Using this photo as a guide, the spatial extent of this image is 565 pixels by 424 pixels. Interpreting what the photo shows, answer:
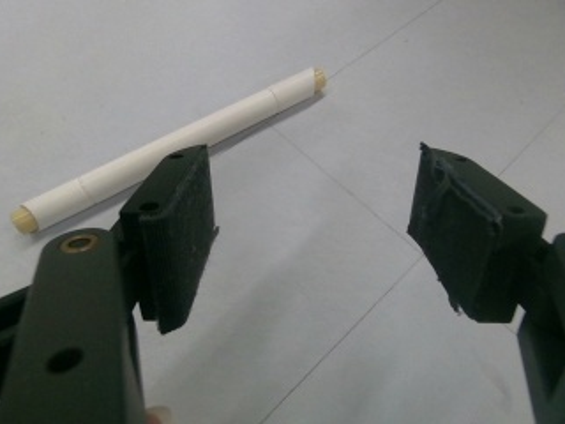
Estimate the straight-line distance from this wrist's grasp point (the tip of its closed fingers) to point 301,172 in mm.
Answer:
62

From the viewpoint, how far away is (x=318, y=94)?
0.625 feet

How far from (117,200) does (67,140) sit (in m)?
0.044

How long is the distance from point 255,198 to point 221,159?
26 millimetres

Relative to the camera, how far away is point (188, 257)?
0.086m

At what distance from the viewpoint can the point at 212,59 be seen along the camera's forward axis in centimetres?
20.4

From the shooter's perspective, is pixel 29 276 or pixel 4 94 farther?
pixel 4 94

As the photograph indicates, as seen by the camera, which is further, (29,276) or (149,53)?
(149,53)

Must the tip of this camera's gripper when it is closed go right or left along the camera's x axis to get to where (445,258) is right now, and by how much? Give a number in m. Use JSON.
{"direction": "right", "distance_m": 0.034}

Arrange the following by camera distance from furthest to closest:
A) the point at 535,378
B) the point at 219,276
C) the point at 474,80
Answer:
the point at 474,80 → the point at 219,276 → the point at 535,378

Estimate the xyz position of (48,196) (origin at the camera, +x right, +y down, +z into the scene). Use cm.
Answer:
(-9.4, -0.6, 15.4)

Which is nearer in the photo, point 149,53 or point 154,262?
point 154,262

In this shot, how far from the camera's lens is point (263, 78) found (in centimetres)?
19.6

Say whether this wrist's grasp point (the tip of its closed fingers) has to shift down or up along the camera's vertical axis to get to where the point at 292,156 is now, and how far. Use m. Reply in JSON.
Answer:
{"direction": "up", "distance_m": 0.020}

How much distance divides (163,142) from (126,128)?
0.095 feet

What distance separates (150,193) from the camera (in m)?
0.082

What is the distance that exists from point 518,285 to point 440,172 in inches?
1.23

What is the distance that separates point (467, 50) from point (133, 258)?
20.5cm

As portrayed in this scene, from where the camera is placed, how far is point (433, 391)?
0.125 meters

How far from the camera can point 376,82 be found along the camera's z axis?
0.636 ft

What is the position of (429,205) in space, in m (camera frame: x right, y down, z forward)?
(0.038, -0.002, 0.098)

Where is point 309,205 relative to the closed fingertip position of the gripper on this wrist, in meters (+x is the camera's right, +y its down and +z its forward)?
(0.005, 0.002, 0.053)

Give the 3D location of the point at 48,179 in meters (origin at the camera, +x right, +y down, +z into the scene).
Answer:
(-0.102, -0.014, 0.168)

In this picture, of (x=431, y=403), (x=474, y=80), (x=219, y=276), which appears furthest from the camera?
(x=474, y=80)

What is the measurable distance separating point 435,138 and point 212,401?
0.143 metres

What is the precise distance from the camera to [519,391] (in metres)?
0.124

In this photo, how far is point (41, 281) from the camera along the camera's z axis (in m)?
0.064
